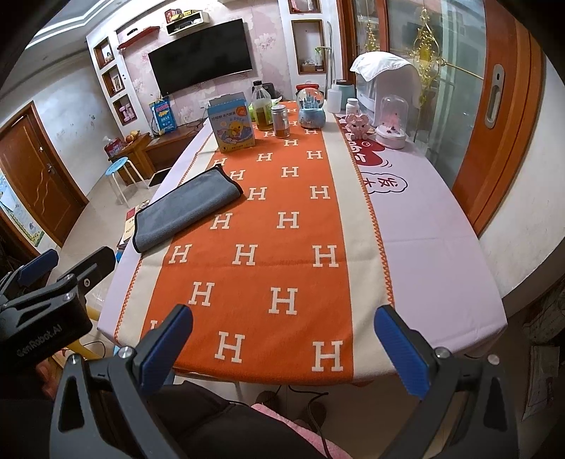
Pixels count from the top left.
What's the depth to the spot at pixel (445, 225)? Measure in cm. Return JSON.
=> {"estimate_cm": 38.4}
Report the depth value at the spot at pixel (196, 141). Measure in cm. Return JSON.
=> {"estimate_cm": 79.7}
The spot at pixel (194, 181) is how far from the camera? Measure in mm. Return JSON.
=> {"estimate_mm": 575}
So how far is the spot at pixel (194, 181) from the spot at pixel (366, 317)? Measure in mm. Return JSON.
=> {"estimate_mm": 557}
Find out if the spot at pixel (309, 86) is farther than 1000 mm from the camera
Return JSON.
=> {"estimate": true}
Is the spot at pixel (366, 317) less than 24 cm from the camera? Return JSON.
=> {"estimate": false}
